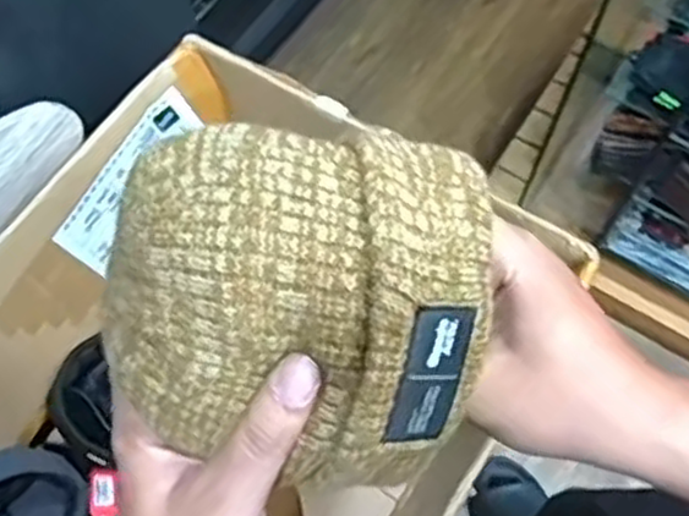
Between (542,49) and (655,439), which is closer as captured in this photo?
(655,439)

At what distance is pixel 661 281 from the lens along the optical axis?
1.572 meters

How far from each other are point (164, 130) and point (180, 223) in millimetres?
694

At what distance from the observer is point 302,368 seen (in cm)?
32.6

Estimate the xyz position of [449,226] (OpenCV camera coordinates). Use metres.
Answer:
(0.040, -0.012, 0.334)

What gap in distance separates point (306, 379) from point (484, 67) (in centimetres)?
163.1

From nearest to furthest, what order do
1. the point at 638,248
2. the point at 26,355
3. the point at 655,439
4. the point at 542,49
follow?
the point at 655,439, the point at 26,355, the point at 638,248, the point at 542,49

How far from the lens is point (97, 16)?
96.2 cm

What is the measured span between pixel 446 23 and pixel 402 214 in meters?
1.692

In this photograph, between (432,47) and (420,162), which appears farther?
(432,47)

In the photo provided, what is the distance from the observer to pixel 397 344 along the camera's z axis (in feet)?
1.009

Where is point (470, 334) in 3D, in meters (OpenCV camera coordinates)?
(0.047, 0.029, 0.326)

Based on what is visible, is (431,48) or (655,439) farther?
(431,48)

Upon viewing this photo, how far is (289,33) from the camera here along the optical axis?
200.0 centimetres

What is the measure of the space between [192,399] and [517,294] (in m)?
0.142

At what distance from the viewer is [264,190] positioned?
1.049 feet

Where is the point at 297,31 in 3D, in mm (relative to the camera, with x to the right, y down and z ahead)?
(-108, -529, 2013)

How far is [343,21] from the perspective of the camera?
6.525 feet

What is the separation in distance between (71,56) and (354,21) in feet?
3.685

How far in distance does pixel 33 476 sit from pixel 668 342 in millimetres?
1150

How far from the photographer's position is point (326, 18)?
6.567 feet

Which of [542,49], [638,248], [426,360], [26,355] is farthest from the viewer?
[542,49]

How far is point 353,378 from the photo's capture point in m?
0.318
